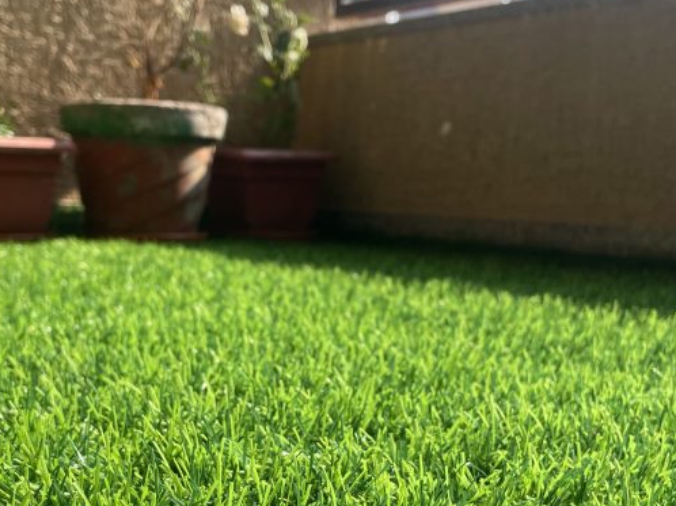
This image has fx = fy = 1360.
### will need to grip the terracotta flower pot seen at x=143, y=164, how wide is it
0.28 metres or so.

